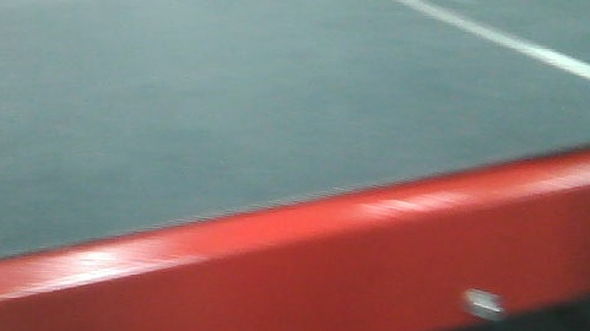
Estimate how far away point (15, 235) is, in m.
0.338
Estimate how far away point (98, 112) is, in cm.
51.6
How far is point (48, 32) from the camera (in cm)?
77.0
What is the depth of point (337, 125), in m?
0.473
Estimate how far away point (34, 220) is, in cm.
35.7
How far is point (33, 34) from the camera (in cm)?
76.0
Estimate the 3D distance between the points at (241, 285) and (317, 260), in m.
0.042
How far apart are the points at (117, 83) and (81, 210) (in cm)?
24.1
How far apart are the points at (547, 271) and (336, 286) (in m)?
0.134
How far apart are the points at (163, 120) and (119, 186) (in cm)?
11.7
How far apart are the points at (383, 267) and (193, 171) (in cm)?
14.7
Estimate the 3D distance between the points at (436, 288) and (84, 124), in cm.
29.8
